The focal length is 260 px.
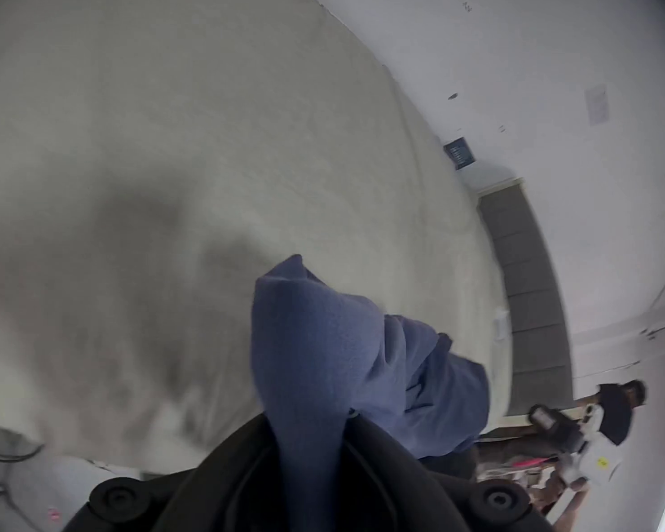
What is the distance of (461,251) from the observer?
641mm

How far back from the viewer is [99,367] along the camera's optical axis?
0.260 ft

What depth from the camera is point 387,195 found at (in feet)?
1.158

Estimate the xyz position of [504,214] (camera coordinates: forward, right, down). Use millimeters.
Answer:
(1113, 879, -274)

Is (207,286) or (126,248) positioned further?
(207,286)

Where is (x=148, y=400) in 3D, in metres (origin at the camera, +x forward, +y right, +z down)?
(0.094, -0.091, 0.067)

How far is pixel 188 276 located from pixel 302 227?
0.104 metres

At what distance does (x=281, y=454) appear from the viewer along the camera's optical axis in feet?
0.223

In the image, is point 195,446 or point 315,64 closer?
point 195,446

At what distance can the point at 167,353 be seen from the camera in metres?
0.109

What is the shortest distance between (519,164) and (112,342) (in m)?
1.687

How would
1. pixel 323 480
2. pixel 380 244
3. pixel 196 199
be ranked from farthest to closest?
1. pixel 380 244
2. pixel 196 199
3. pixel 323 480

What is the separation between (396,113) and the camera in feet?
1.872

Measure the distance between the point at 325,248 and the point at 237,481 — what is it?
19.1cm

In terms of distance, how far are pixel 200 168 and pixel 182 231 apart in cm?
4.8

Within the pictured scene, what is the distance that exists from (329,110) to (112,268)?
303 millimetres

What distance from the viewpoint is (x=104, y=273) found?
93mm

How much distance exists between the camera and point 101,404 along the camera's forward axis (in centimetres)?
7.4

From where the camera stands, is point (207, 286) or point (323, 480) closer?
point (323, 480)

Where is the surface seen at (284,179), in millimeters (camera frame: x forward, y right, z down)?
(204, -39, -72)

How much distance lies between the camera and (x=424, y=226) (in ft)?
1.449

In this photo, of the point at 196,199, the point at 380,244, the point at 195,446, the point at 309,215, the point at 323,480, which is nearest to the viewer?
the point at 323,480

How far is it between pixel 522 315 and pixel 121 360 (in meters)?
1.178
